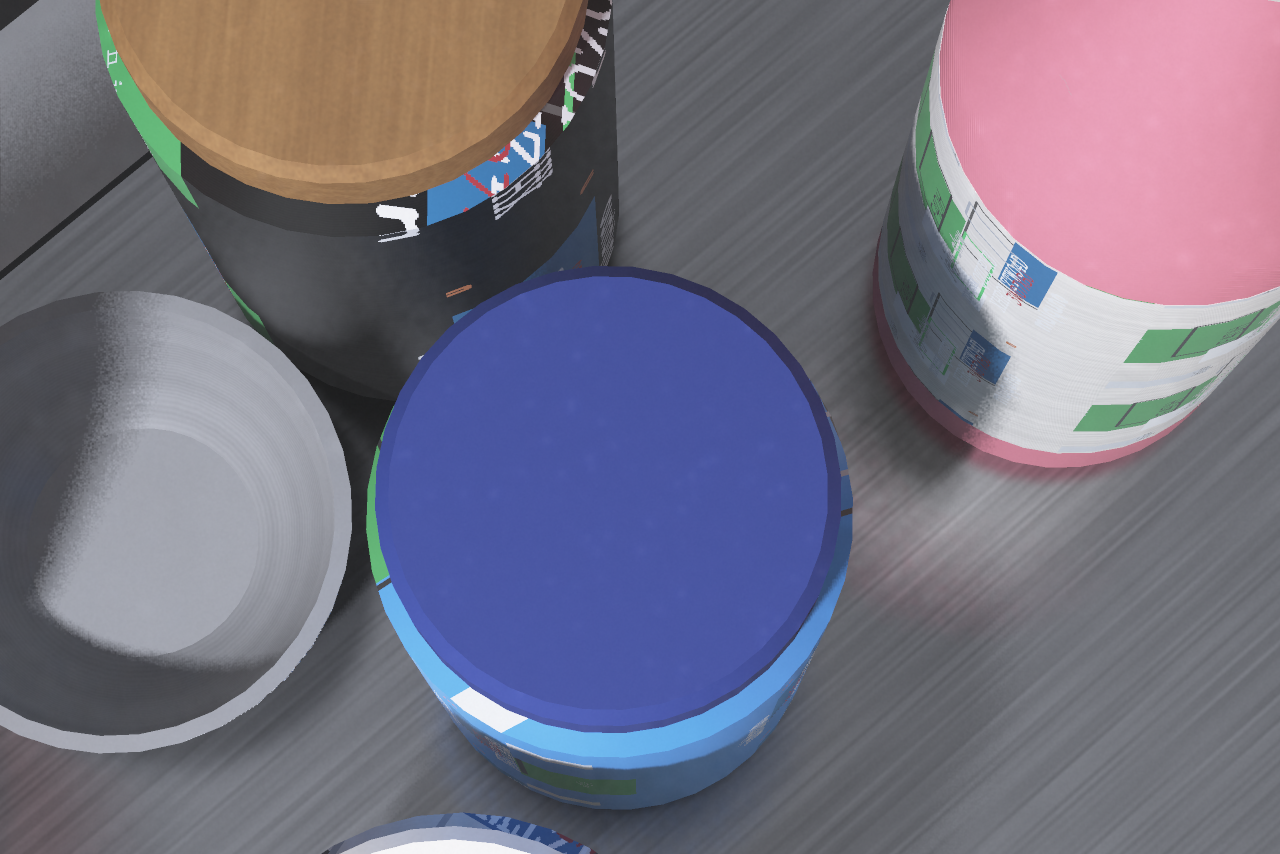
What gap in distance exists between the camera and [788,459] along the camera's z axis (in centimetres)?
42.1

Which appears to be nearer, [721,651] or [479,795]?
[721,651]

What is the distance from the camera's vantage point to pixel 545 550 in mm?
419

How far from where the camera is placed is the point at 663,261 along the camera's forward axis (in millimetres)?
571

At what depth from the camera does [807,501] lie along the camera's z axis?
0.420 metres

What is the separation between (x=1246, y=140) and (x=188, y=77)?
0.476 ft

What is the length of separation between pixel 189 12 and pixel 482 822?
125 mm

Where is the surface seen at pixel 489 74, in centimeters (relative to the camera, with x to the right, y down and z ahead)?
(-2.1, -4.9, 42.4)

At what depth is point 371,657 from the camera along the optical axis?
55.7 centimetres

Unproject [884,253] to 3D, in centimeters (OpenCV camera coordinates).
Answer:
(4.3, -3.1, 54.1)

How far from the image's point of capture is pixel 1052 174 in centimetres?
40.9

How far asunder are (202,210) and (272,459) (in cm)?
10.3

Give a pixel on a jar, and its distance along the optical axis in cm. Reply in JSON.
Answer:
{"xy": [610, 532], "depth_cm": 41.9}

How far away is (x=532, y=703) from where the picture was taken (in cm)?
41.6

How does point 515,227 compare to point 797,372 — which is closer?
point 797,372

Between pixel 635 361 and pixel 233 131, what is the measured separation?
64 mm

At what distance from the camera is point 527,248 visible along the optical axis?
0.483 m

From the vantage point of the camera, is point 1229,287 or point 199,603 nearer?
point 1229,287
